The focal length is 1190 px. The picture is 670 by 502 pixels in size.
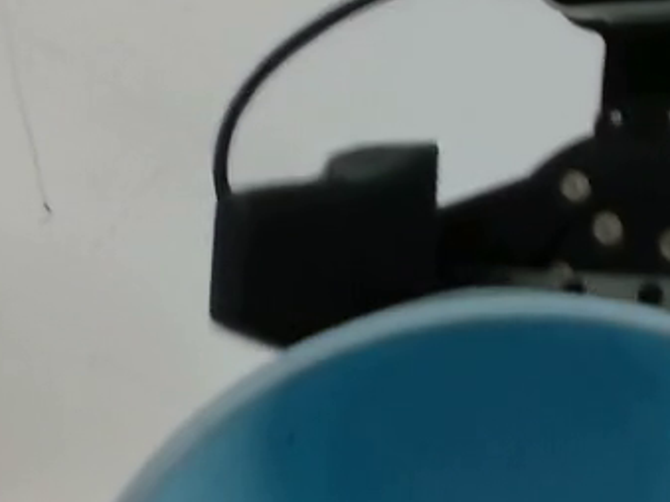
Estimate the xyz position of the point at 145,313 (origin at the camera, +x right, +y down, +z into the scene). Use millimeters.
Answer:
(-103, 34, 659)

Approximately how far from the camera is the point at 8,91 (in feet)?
1.86

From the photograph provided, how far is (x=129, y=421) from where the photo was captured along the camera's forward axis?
703 mm

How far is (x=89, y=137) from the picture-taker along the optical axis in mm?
590

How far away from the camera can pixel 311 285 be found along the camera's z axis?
200mm

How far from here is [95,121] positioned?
586 mm

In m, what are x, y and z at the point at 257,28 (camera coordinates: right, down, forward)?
(-0.036, -0.105, 0.579)

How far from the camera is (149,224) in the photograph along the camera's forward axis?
2.057 feet

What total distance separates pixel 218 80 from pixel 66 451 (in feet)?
0.82

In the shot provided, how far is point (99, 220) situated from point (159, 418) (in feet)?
0.48

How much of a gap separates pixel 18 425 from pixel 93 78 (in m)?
0.22

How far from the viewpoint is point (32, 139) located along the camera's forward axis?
0.58m

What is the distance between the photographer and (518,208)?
0.23 m

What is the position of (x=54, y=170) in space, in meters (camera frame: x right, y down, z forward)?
(-0.136, -0.038, 0.595)

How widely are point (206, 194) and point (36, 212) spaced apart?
84 mm

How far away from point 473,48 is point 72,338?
0.866 feet

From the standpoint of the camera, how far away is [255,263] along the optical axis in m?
0.19

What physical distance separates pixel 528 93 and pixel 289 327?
46.6 centimetres
